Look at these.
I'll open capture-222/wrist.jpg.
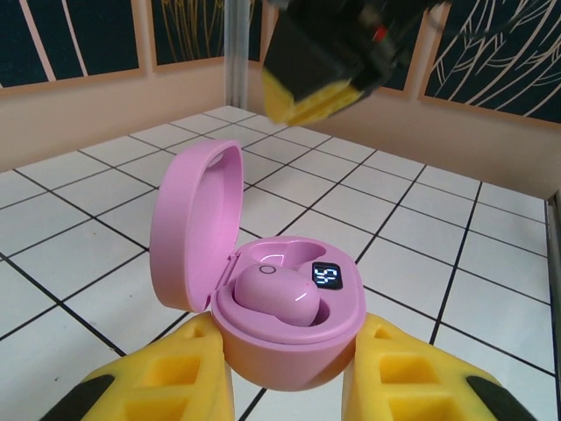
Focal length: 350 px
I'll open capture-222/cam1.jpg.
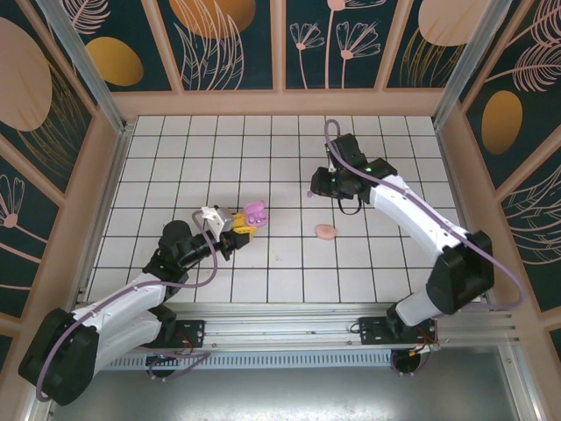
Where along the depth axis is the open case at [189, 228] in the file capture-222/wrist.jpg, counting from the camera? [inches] Its depth is about 2.7 inches.
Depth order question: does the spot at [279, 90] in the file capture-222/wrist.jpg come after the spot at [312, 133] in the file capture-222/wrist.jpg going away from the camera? no
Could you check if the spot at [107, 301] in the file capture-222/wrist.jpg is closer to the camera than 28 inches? yes
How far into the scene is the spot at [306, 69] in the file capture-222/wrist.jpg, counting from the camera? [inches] Somewhere near 8.6 inches.
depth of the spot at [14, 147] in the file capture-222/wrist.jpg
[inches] Maybe 20.4 inches.
